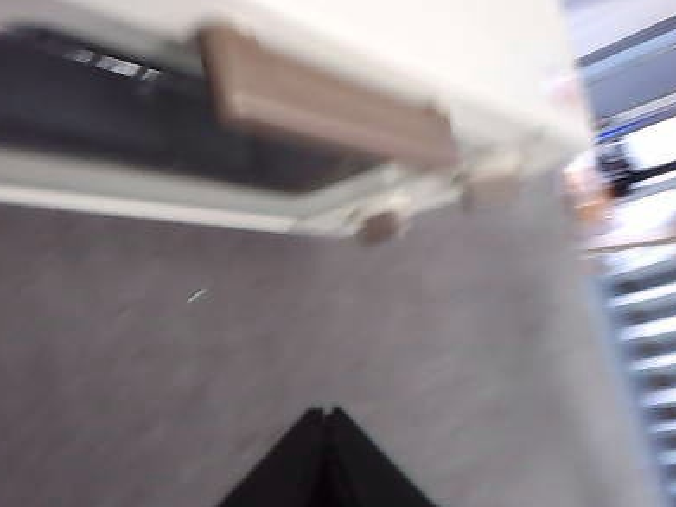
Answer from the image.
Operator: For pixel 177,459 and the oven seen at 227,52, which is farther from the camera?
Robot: pixel 177,459
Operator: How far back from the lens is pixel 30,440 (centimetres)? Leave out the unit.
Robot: 33.8
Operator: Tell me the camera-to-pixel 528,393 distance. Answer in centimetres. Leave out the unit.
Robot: 75.8
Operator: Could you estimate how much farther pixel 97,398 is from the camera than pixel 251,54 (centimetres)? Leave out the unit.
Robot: 15.3
